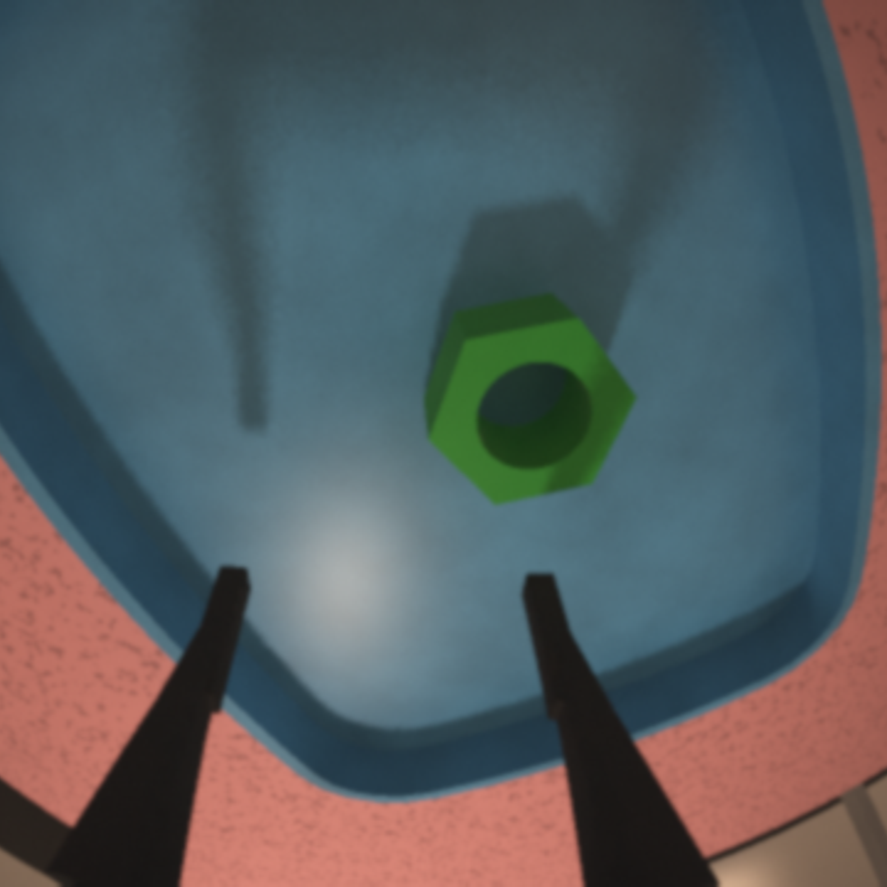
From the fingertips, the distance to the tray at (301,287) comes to 6.8 cm.
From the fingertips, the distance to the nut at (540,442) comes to 4.7 cm.
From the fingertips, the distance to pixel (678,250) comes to 10.1 cm.
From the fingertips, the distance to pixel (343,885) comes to 33.2 cm.
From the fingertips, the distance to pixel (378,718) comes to 9.9 cm.
